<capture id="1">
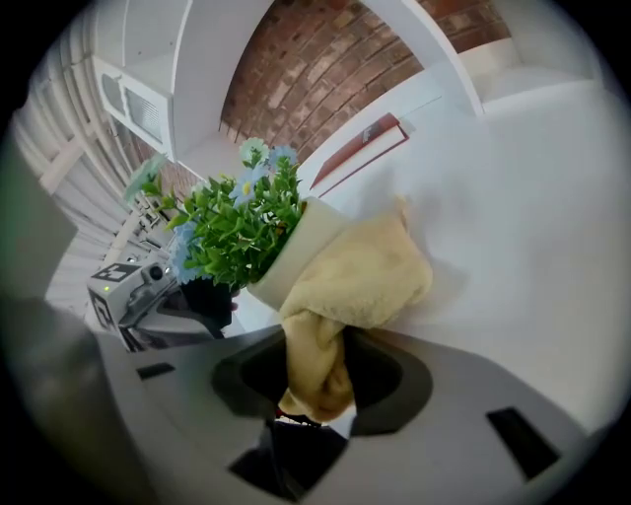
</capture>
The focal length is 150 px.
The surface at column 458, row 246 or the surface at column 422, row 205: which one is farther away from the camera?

I think the surface at column 422, row 205.

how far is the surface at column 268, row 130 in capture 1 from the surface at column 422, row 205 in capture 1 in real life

approx 713 mm

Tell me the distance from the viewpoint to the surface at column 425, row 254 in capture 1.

Approximately 110 mm.

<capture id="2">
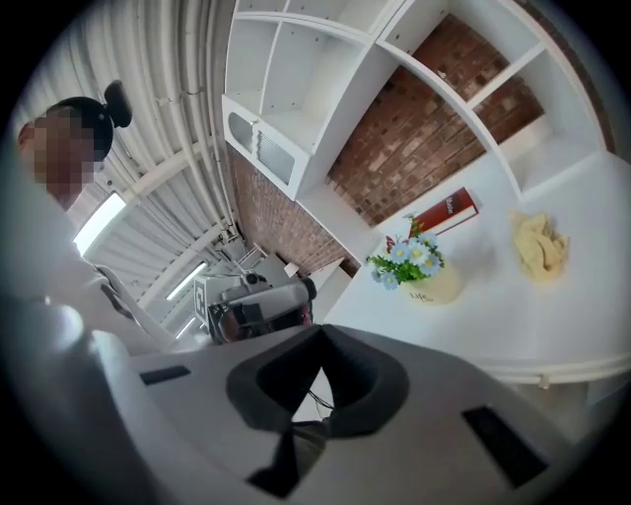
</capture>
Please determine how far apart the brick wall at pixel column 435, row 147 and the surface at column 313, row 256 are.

Approximately 1637 mm.

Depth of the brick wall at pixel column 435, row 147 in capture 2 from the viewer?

The depth is 450 mm.

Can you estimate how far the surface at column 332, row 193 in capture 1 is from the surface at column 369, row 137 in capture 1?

Straight line: 151 mm.

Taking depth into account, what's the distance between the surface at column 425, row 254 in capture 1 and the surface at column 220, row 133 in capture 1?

That's roughly 889 mm.

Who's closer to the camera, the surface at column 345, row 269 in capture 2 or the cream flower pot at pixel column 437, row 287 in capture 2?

The cream flower pot at pixel column 437, row 287 in capture 2 sits closer.

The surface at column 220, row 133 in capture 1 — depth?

Estimated at 518 mm.

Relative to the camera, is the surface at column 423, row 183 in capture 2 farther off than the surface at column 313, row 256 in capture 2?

No.

